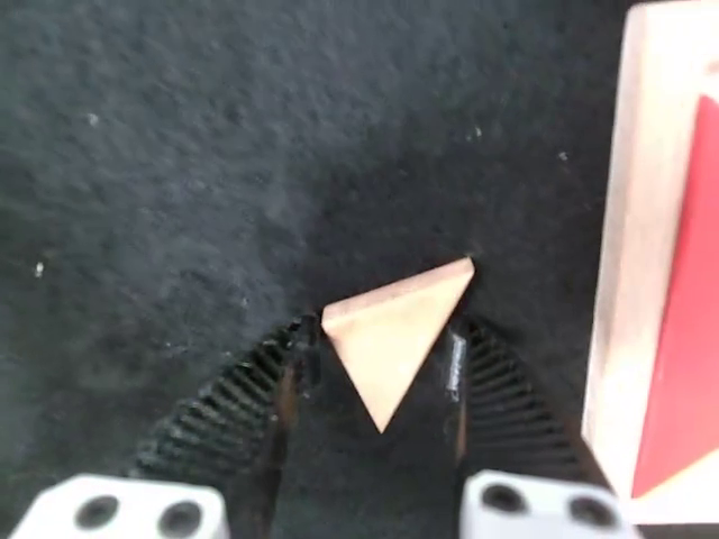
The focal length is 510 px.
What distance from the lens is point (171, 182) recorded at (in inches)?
4.56

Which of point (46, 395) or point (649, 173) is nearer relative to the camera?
point (649, 173)

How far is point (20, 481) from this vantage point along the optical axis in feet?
0.540

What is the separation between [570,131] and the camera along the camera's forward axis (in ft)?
0.336

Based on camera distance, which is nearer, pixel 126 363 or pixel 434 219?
pixel 434 219

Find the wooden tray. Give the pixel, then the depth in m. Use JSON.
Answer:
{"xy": [629, 213], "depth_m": 0.103}

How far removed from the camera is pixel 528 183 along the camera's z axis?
108 mm

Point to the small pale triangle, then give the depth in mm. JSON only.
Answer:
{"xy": [394, 327], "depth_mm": 121}

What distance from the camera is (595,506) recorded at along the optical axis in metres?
0.075

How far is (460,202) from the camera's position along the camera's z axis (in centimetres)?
11.1

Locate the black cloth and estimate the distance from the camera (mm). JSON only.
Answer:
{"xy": [169, 147], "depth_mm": 112}

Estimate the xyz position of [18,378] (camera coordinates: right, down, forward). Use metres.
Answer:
(-0.095, 0.034, 0.145)

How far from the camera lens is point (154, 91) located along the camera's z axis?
10.8 centimetres

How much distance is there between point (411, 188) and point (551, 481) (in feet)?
0.202

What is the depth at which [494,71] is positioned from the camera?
9.9 centimetres

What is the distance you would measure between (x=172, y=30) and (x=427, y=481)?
0.430 ft

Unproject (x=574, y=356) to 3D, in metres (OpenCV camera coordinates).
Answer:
(0.054, 0.023, 0.125)

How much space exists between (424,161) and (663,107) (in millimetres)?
44

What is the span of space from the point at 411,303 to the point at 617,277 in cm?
4.5

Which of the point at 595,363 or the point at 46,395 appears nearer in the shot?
the point at 595,363
